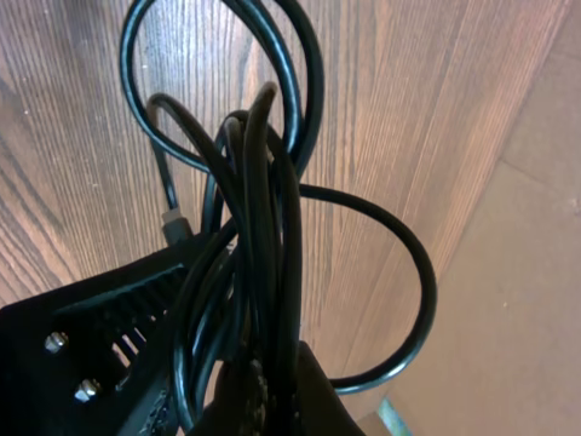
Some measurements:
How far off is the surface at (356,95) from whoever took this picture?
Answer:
The camera is separated from the surface at (356,95) by 14 inches.
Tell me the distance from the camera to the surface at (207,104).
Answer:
The scene depth at the surface at (207,104) is 12 inches.
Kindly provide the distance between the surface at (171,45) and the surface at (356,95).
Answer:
The vector from the surface at (171,45) to the surface at (356,95) has a length of 7 inches.
